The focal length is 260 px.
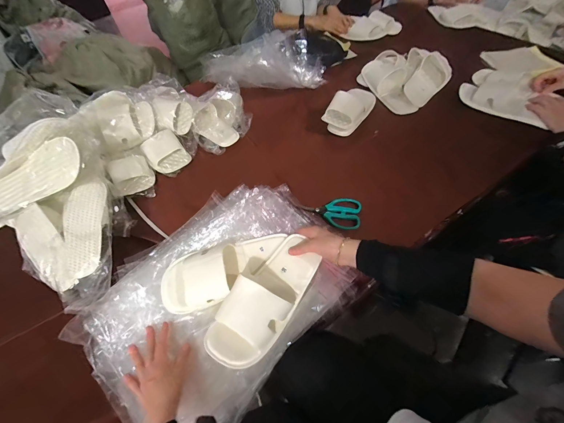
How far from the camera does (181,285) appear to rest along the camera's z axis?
0.506 meters

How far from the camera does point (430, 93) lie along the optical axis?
836 mm

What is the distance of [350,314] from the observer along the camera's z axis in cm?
51.3

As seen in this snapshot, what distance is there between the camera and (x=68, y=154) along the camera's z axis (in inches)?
22.89

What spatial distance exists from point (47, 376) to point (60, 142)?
0.510 m

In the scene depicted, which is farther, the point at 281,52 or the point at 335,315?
the point at 281,52

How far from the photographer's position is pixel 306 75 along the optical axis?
35.80 inches

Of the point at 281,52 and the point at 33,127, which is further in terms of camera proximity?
the point at 281,52

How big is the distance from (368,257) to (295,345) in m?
0.230

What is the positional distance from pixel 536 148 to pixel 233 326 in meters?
0.949

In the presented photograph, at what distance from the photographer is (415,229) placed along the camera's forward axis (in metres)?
0.929

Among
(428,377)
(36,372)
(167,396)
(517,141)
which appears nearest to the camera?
(167,396)

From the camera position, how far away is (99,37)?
178.8 centimetres

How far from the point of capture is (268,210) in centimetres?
57.2

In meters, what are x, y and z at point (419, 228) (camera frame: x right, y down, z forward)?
(0.491, 0.059, 0.927)

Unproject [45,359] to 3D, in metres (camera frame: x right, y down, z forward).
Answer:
(-0.514, 0.323, 0.563)

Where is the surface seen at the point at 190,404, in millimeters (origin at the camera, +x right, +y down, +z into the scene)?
(-145, 308, 414)

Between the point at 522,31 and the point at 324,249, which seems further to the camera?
the point at 522,31

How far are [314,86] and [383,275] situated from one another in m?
0.731

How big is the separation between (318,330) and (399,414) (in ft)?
0.610

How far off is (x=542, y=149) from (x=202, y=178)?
96.9 centimetres

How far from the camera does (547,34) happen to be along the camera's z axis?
3.908 ft

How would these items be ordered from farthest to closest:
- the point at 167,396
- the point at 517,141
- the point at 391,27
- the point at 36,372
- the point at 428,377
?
the point at 391,27, the point at 517,141, the point at 36,372, the point at 428,377, the point at 167,396
